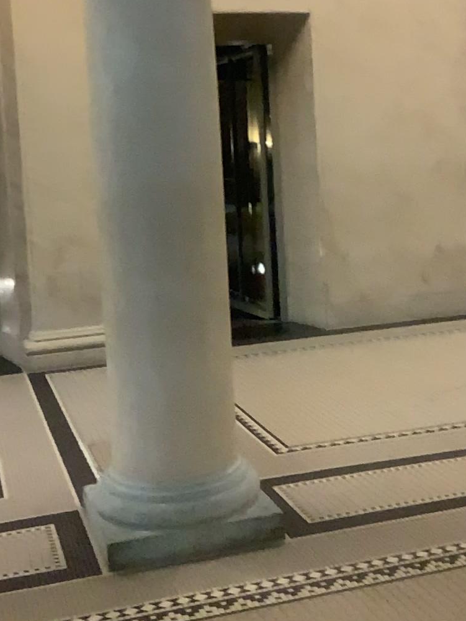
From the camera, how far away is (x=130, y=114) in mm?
3827

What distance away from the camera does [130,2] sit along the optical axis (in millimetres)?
3756

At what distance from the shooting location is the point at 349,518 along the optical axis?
4187 millimetres

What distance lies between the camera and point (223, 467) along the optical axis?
13.7ft

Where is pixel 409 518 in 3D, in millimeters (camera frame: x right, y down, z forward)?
(723, 842, 4152)

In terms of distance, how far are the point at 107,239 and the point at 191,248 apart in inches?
13.4

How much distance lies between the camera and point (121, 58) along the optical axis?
378 centimetres

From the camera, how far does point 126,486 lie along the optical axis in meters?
4.11

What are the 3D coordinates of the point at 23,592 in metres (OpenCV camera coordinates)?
(-0.74, 1.00, 3.71)

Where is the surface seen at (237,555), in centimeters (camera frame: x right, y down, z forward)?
(2, 92, 391)

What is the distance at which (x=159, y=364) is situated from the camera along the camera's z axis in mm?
4036

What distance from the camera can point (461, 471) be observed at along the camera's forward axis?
454cm

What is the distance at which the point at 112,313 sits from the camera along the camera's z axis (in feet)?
13.1
